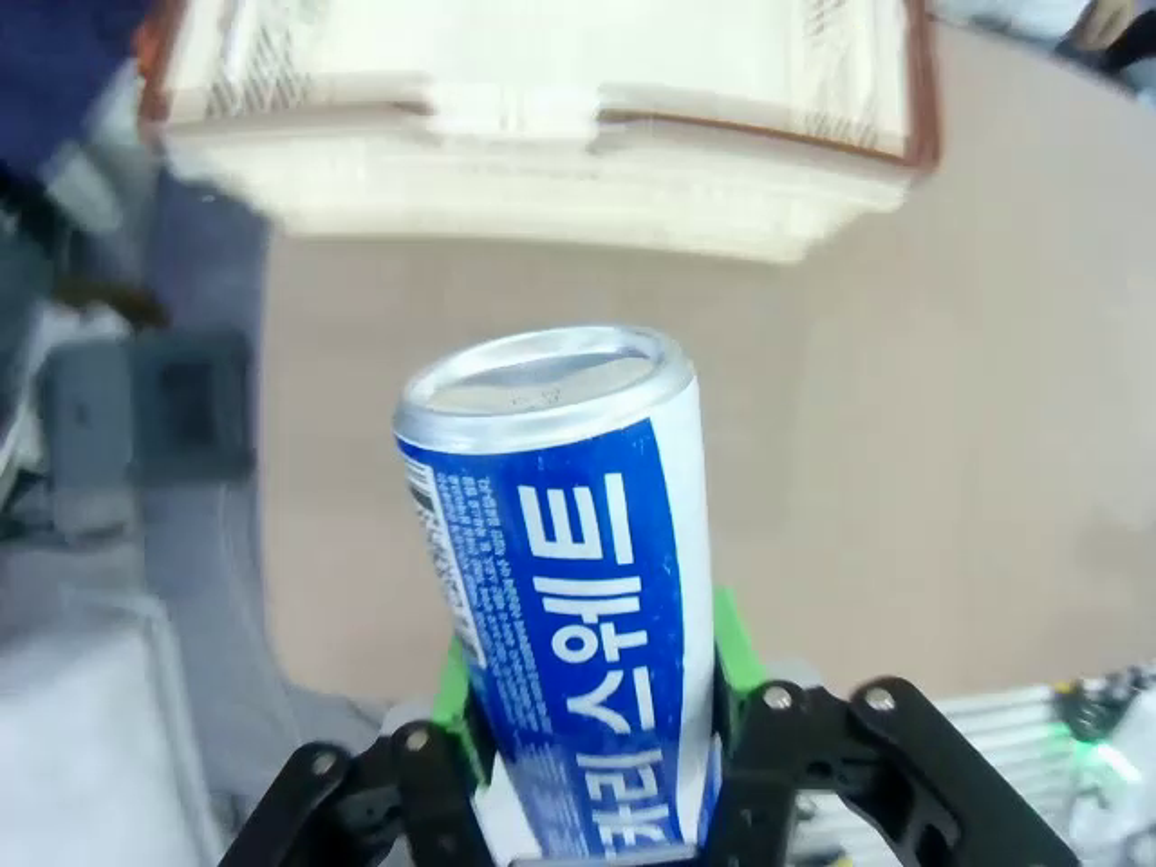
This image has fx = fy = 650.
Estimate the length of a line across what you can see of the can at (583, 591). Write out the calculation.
True span ≈ 4.7 cm
Endpoints: (450, 611), (708, 573)
Span in the image = √((708 − 450)² + (611 − 573)²) = 261 px
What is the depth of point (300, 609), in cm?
48.7
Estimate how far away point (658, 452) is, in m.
0.098
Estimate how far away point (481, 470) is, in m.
0.098
